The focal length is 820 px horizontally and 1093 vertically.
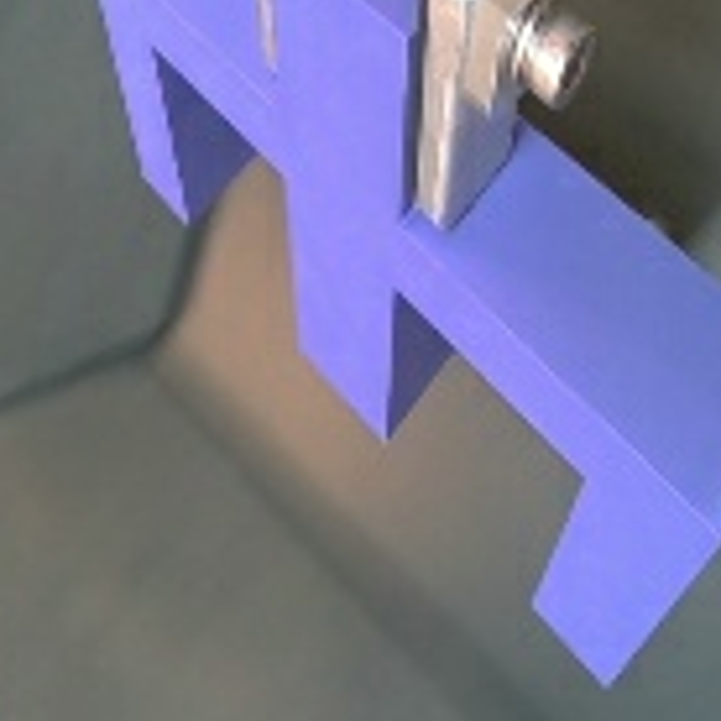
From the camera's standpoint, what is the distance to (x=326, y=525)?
0.513 m

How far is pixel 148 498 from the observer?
20.56 inches

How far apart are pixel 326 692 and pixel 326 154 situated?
36.2 cm

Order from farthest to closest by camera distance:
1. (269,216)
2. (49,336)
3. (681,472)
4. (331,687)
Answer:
1. (49,336)
2. (269,216)
3. (331,687)
4. (681,472)

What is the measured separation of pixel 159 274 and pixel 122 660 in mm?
182

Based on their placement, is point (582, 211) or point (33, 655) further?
point (33, 655)

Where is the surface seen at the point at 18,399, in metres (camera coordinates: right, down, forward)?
(-0.235, 0.020, 0.554)

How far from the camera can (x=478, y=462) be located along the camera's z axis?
45.8cm

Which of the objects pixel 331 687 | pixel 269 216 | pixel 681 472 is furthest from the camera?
pixel 269 216

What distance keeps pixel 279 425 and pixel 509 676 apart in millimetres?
176

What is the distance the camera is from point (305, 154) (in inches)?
6.25

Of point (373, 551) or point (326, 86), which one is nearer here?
point (326, 86)

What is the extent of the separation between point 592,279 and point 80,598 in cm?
43.3

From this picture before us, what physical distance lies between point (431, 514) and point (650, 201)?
17.9cm

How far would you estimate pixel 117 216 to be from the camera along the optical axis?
1.686 feet

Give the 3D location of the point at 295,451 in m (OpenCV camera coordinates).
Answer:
(-0.041, 0.042, 0.518)

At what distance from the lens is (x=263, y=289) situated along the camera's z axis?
0.514m

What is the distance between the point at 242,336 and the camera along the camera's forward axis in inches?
20.74

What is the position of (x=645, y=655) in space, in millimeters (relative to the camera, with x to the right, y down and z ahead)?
(144, 111, 426)

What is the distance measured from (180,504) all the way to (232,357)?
0.077 meters

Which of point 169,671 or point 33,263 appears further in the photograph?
point 33,263

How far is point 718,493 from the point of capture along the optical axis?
125 millimetres

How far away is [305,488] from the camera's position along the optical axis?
0.518 meters
